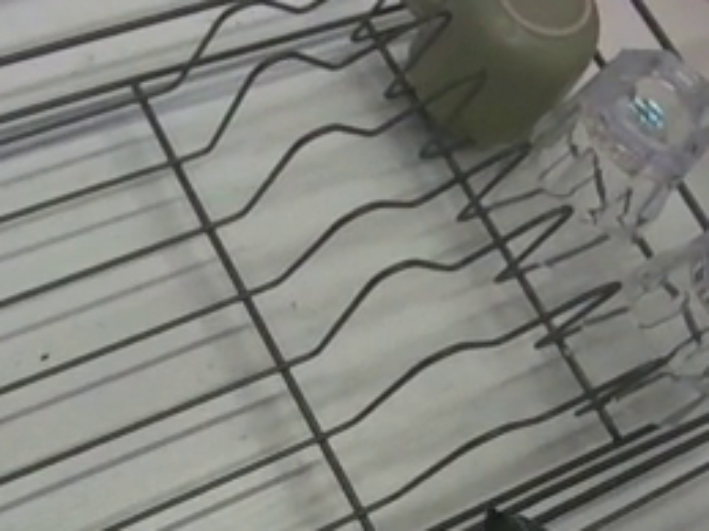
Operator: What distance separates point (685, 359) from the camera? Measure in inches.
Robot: 15.6 in.
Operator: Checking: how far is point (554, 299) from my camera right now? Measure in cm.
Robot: 46.1 cm.
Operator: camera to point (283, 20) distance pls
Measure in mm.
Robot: 486 mm.
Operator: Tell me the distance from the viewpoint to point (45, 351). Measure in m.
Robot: 0.385 m.
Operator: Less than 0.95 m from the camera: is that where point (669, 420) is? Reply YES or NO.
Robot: YES.
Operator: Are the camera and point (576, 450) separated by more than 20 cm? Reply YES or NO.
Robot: YES.
